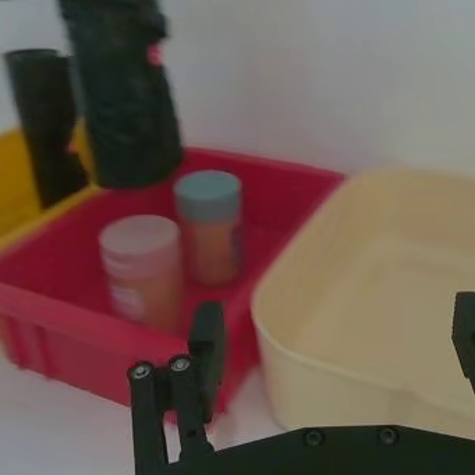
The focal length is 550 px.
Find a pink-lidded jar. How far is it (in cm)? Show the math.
Location: (141, 244)
Edge pixels: (107, 276), (182, 271)
Span in the image = sqrt((182 - 107)^2 + (276 - 271)^2) = 75 px
Real span ≈ 4.7 cm
Depth = focal length * real span / span in the image = 550 * 4.7 / 75 = 34.5 cm
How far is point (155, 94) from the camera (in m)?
0.287
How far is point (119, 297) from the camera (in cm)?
36.0
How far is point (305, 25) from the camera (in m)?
0.465
